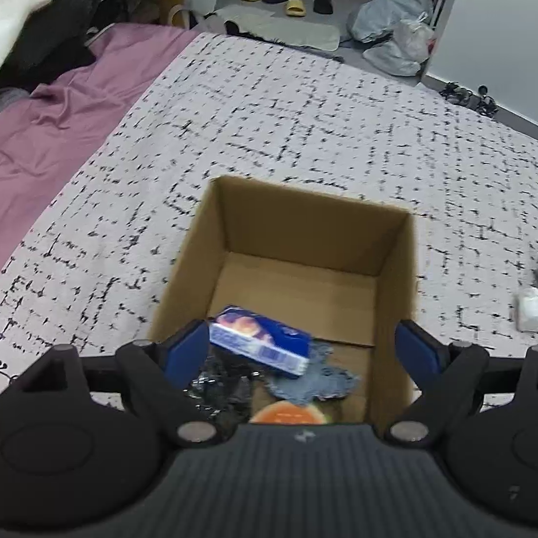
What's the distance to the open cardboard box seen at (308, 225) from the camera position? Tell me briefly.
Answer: About 28.8 cm.
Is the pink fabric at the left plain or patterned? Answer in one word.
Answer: Plain
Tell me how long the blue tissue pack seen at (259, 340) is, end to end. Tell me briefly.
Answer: About 7.0 cm, I think.
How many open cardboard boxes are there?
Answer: There is one open cardboard box.
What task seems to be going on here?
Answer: Moving items in or out of a box
